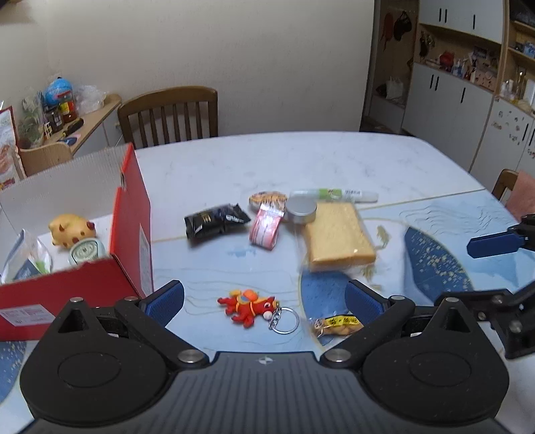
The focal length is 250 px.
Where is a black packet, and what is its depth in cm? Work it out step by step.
Location: (214, 220)
Endpoints: (186, 228), (245, 213)
Size in pixels = √((245 − 186)² + (228 − 213)²) = 61 px
Actual size ≈ 7.9 cm
Depth = focal length × actual size / size in pixels = 250 × 7.9 / 61 = 32.4 cm
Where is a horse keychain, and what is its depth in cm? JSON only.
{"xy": [246, 303], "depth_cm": 23.2}
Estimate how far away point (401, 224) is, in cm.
34.1
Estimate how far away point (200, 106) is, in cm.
101.6
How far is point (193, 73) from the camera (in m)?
0.96
